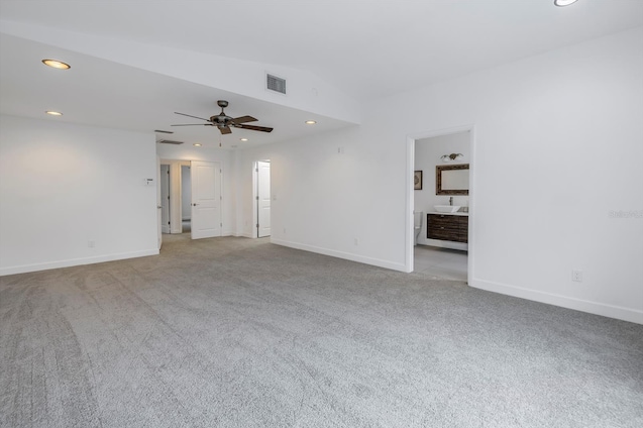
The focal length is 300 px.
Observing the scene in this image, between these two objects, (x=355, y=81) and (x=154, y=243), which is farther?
(x=154, y=243)

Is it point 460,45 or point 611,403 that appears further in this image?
point 460,45

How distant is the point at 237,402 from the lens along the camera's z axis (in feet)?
5.95

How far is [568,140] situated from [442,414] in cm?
313

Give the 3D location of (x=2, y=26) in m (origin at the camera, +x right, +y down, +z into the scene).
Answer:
(-2.48, -1.45, 2.32)

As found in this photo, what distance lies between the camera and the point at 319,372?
82.8 inches

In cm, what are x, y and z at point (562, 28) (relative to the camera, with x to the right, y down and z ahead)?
(235, -181, 291)

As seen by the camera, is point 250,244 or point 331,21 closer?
point 331,21

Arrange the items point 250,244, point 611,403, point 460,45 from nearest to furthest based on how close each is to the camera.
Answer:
point 611,403 → point 460,45 → point 250,244

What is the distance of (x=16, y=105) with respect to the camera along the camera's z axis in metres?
4.03

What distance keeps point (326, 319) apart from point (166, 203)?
8.29 meters

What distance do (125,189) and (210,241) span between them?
236cm

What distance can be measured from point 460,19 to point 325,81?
209cm

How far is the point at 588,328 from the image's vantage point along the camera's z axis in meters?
2.77

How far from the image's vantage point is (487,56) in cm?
348

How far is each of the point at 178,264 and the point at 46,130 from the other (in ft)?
9.85

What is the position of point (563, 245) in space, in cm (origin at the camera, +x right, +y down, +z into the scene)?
(266, 35, 328)

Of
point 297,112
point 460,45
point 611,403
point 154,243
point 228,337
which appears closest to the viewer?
point 611,403

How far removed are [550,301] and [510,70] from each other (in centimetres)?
274

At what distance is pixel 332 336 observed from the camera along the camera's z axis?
263 centimetres

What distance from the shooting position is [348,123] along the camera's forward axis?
203 inches

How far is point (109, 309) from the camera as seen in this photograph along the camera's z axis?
3.22 meters

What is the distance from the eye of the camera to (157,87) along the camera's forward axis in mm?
3391
